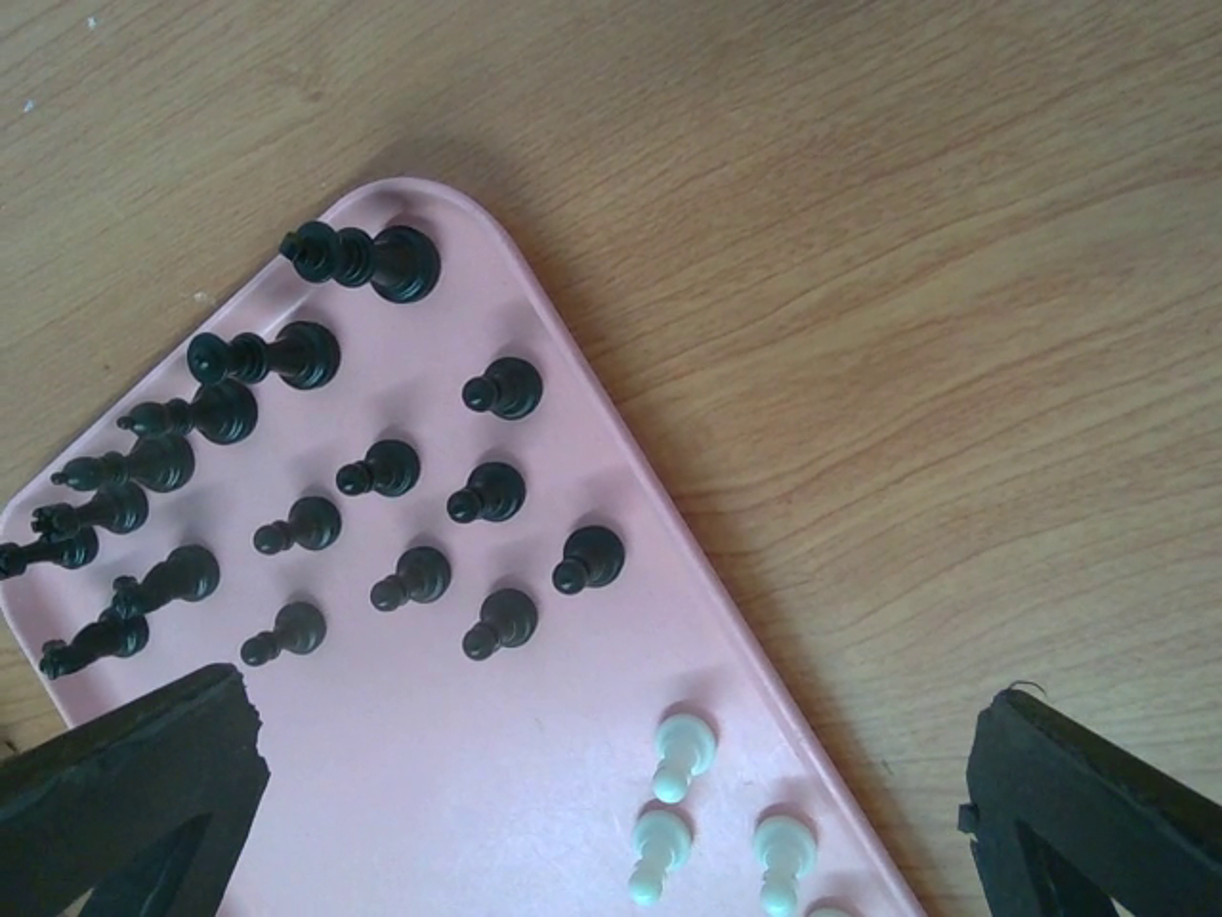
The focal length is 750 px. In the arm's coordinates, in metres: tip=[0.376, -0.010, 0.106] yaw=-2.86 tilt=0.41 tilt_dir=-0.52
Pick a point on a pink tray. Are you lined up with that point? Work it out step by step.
Pink tray: pixel (443, 784)
Going straight down, the gripper lands at: (735, 537)
Gap right in the image ~ -0.083 m
Gap up in the image ~ -0.081 m
Image right, in the arm's axes = (cos(yaw), sin(yaw)) = (cos(-2.86), sin(-2.86)) = (-0.961, -0.278)
Image up, in the arm's axes = (-sin(yaw), cos(yaw)) = (0.278, -0.961)
Move = gap right * image right + gap up * image up = -0.083 * (-0.961, -0.278) + (-0.081) * (0.278, -0.961) = (0.057, 0.101) m
Goal = tip + move = (0.376, -0.010) + (0.057, 0.101) = (0.433, 0.091) m
Length of the move = sqrt(0.057**2 + 0.101**2) = 0.116 m
Lined up (within 0.02 m)? 0.116 >= 0.02, so no
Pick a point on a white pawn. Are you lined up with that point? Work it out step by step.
White pawn: pixel (684, 744)
Going straight down, the gripper lands at: (735, 537)
Gap right in the image ~ -0.010 m
Gap up in the image ~ -0.051 m
Image right, in the arm's axes = (cos(yaw), sin(yaw)) = (cos(-2.86), sin(-2.86)) = (-0.961, -0.278)
Image up, in the arm's axes = (-sin(yaw), cos(yaw)) = (0.278, -0.961)
Move = gap right * image right + gap up * image up = -0.010 * (-0.961, -0.278) + (-0.051) * (0.278, -0.961) = (-0.005, 0.052) m
Goal = tip + move = (0.376, -0.010) + (-0.005, 0.052) = (0.371, 0.042) m
Length of the move = sqrt((-0.005)**2 + 0.052**2) = 0.052 m
Lined up (within 0.02 m)? 0.052 >= 0.02, so no
